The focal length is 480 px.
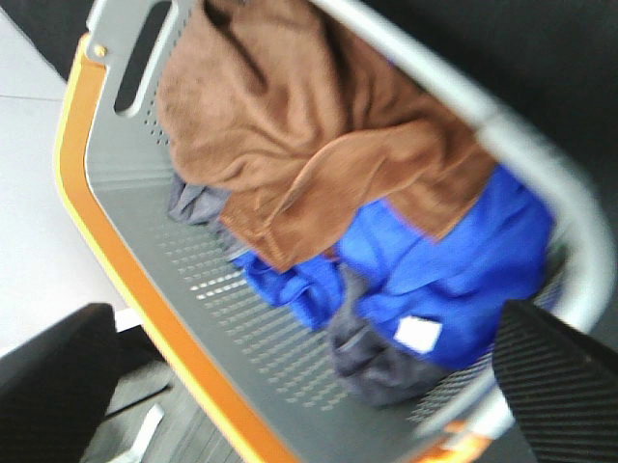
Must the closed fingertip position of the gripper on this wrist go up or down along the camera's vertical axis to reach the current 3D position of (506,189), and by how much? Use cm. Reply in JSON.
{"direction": "up", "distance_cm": 4.5}

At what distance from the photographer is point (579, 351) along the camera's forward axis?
3.60 inches

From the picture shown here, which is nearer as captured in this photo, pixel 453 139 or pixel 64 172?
pixel 453 139

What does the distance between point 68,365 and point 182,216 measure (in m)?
0.329

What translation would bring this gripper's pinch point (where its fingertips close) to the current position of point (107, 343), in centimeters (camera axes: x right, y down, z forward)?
(-4.7, 0.0, -0.7)

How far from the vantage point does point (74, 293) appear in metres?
0.446

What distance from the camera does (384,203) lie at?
347mm

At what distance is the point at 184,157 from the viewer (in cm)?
41.7

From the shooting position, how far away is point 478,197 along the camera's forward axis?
1.012ft

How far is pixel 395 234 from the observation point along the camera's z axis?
0.348m

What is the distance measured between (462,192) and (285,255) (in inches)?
6.08

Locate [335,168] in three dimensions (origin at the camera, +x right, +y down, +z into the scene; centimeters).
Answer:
(2.1, -3.1, 34.4)

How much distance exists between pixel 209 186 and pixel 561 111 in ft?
0.933

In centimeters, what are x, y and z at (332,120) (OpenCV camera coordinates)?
(1.9, -6.6, 34.9)

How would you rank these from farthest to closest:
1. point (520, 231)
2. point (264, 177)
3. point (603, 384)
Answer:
point (264, 177) → point (520, 231) → point (603, 384)

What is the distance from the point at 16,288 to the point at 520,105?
448 millimetres

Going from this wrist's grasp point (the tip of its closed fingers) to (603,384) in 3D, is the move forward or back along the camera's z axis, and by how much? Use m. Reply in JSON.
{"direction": "back", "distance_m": 0.038}

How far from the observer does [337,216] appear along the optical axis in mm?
367

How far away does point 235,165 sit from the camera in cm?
39.9

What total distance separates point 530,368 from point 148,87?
0.379 meters

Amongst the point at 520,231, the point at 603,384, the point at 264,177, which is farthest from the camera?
the point at 264,177

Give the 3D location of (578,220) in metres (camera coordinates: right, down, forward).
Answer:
(0.122, 0.004, 0.216)

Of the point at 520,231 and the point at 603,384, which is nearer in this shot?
the point at 603,384

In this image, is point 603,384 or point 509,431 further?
point 509,431

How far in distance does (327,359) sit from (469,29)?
279mm

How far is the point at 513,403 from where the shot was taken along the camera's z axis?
11.4 cm

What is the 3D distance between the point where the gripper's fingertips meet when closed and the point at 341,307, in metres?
0.288
